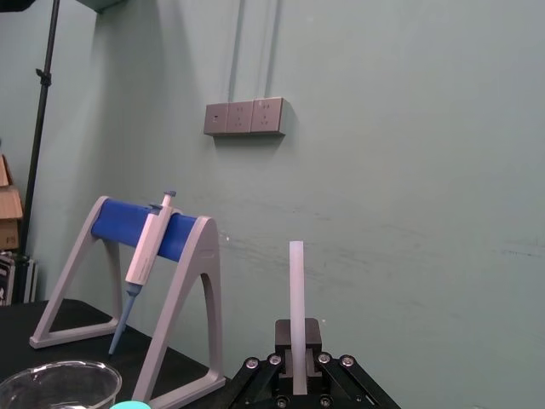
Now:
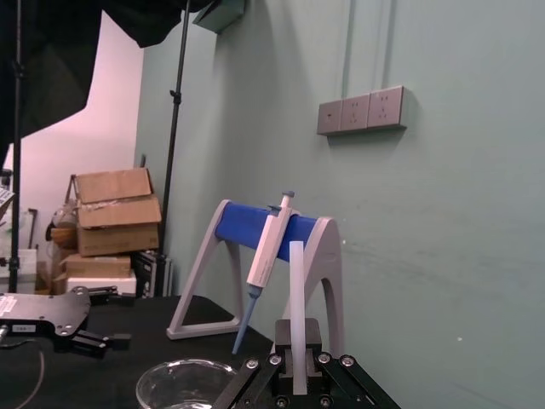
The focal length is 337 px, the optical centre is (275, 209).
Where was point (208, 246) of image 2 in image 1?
[82, 245]
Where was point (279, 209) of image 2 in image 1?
[160, 208]
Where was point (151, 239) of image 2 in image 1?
[8, 238]
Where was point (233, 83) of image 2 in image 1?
[116, 71]
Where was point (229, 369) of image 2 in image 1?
[102, 366]
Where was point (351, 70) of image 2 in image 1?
[237, 75]
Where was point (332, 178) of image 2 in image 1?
[217, 177]
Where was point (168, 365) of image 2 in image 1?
[32, 371]
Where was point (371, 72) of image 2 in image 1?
[256, 80]
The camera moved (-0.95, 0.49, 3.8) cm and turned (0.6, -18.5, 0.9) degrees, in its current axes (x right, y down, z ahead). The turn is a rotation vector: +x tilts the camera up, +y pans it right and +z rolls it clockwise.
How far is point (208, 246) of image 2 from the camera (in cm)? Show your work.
Match in image 1: (82, 245)
Lens distortion: small
With the camera's turn undone = (82, 245) rotated by (-0.6, 18.5, -0.9) degrees = (208, 246)
Shift in x = 208 − 208 = 0 px, too small to triangulate
Depth ≈ 64.4 cm
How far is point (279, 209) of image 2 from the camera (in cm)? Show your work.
Match in image 1: (160, 208)
Lens distortion: small
With the camera's turn undone = (160, 208) rotated by (-0.6, 18.5, -0.9) degrees = (273, 212)
Shift in x = 273 − 279 = -6 px, too small to triangulate
Depth ≈ 48.4 cm
